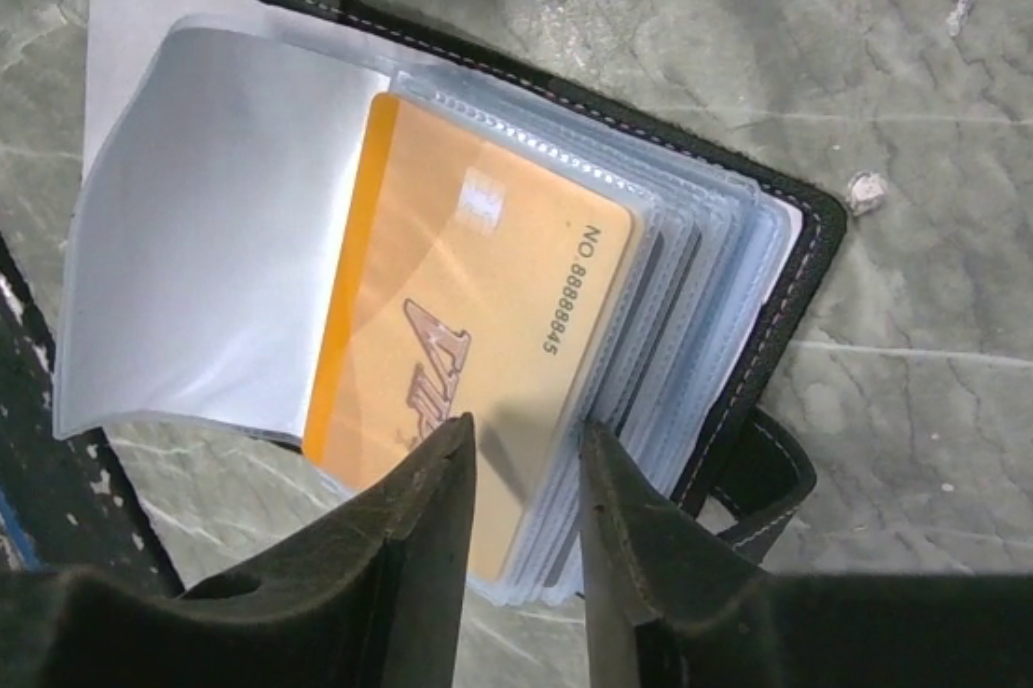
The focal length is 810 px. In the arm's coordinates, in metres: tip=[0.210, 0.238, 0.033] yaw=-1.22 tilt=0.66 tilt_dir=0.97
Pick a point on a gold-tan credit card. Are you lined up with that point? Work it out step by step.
Gold-tan credit card: pixel (465, 340)
Going straight down, the gripper lands at: (522, 437)
Gap right in the picture: about -0.012 m
Gap up in the picture: about 0.016 m
Picture right, in the arm's axes = (cos(yaw), sin(yaw)) = (cos(-1.22), sin(-1.22)) = (0.344, -0.939)
Picture up, in the arm's axes = (-sin(yaw), cos(yaw)) = (0.939, 0.344)
Move = gap right * picture right + gap up * picture up = -0.012 * (0.344, -0.939) + 0.016 * (0.939, 0.344) = (0.011, 0.017) m
Target = tip + move = (0.210, 0.238) + (0.011, 0.017) = (0.221, 0.255) m
Distance to move = sqrt(0.011^2 + 0.017^2) = 0.02025 m
Lined up (within 0.02 m)? 0.02025 >= 0.02, so no
